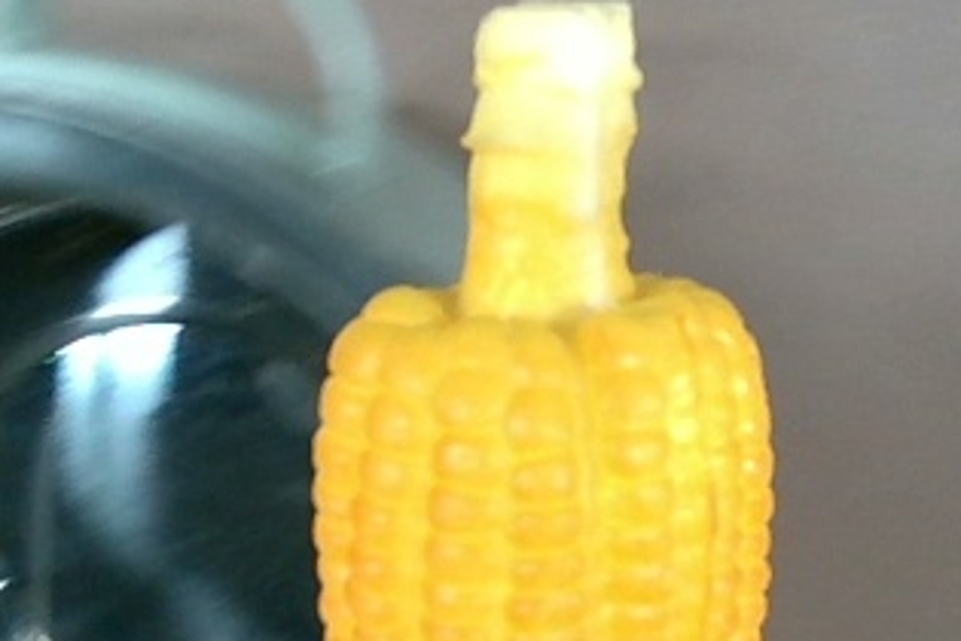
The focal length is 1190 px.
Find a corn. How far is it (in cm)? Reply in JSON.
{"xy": [541, 450], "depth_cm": 11.4}
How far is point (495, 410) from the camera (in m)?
0.12
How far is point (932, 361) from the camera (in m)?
0.34
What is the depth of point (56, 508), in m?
0.32
